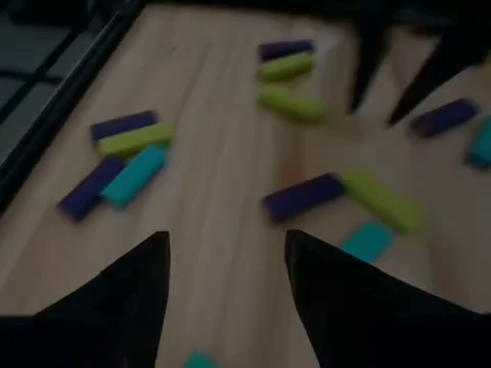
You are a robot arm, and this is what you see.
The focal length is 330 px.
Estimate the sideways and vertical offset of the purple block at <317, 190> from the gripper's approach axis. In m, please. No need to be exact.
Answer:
Move the gripper 0.10 m to the right and 0.05 m down.
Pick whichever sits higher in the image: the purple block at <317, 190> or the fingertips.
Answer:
In the image, the purple block at <317, 190> appears higher than the fingertips.
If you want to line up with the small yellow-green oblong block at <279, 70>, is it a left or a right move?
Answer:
Right, that's it.
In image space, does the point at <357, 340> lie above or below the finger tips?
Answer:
The point at <357, 340> appears below the finger tips in the frame.
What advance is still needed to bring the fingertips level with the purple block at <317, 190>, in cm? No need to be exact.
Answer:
Close to 19 cm.
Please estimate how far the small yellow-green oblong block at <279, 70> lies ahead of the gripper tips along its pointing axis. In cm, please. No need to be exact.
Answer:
35 cm or so.
